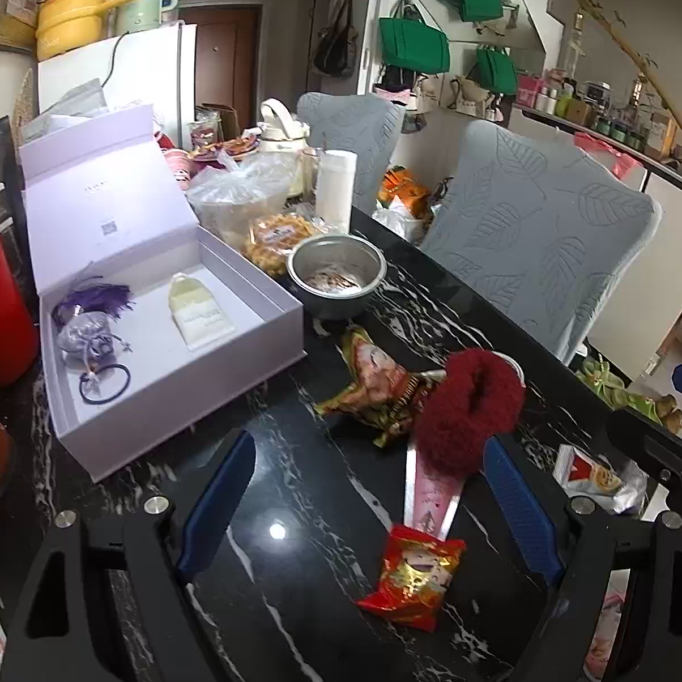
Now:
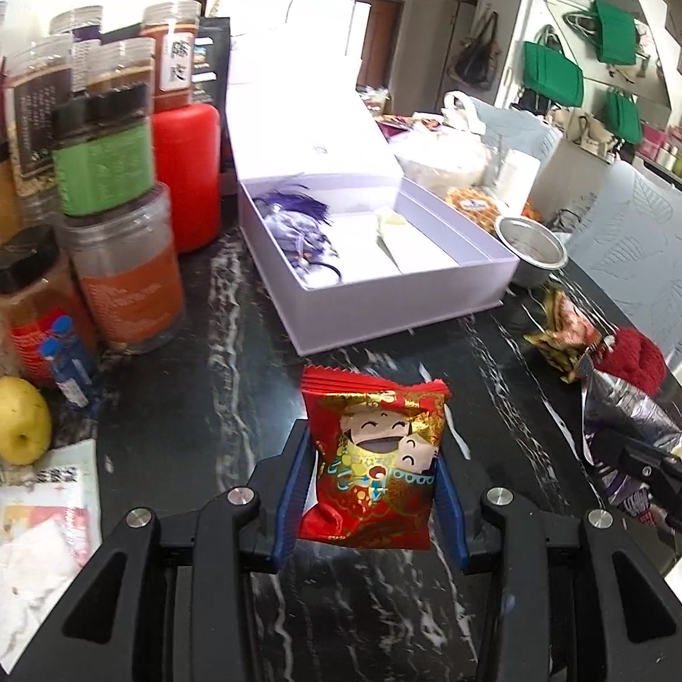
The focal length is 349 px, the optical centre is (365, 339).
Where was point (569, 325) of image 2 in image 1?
[363, 382]
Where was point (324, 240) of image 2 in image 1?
[109, 341]
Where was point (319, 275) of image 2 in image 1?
[109, 381]
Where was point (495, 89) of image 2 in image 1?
[356, 73]
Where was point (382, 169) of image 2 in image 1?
[176, 225]
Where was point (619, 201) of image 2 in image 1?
[483, 165]
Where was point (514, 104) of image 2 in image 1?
[377, 84]
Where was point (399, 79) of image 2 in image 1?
[266, 83]
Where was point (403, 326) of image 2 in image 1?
[184, 424]
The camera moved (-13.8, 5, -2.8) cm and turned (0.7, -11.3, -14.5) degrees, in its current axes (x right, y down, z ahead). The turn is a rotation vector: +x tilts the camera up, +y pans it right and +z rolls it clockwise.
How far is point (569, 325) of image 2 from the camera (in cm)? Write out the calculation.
In image 1: (363, 382)
Lens distortion: too large to triangulate
Depth ≈ 26.5 cm
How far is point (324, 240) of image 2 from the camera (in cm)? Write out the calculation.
In image 1: (109, 341)
Lens distortion: too large to triangulate
Depth ≈ 33.3 cm
